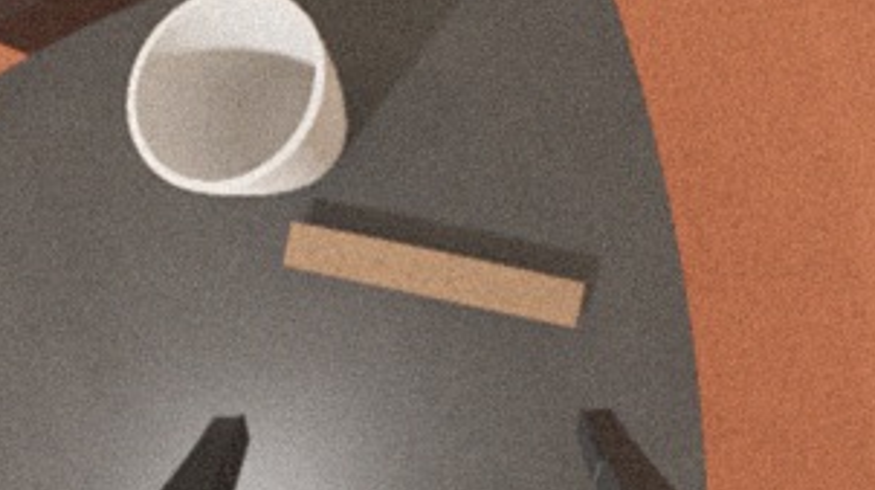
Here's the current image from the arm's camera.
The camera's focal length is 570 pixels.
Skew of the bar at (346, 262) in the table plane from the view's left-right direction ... 12°
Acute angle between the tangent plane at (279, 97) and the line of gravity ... 89°
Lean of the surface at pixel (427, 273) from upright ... 90°
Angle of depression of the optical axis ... 88°
